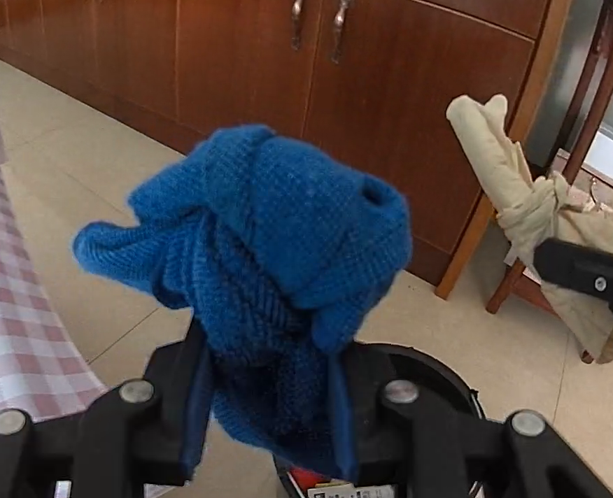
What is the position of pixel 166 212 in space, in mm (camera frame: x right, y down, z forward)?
(-33, -8, 98)

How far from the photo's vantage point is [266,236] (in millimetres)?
85

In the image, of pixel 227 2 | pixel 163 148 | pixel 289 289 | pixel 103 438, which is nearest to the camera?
pixel 103 438

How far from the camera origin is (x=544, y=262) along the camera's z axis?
167 millimetres

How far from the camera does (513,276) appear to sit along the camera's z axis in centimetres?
81.6

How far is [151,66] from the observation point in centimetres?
101.3

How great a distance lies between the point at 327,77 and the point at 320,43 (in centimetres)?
7.0

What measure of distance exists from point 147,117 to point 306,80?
1.907 ft

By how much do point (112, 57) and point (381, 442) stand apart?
1.305 m

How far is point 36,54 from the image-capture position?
1321 mm

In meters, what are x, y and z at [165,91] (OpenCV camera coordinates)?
(-0.372, -0.414, 1.036)

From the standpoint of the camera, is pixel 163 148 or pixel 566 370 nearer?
pixel 566 370

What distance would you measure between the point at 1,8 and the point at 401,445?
211.9 centimetres

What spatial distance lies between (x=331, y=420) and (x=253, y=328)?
0.093 feet

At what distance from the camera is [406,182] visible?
0.814m

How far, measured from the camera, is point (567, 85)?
2.890 ft

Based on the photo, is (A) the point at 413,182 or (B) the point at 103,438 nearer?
(B) the point at 103,438

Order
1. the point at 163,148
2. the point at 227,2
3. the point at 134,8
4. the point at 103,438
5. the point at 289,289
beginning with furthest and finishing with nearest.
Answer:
the point at 163,148, the point at 134,8, the point at 227,2, the point at 289,289, the point at 103,438

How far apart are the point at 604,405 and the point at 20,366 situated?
1024 millimetres

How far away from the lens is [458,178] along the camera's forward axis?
2.458 feet

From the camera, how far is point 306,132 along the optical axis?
877 mm

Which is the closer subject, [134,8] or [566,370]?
[566,370]

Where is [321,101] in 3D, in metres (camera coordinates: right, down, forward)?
(0.033, -0.291, 0.811)
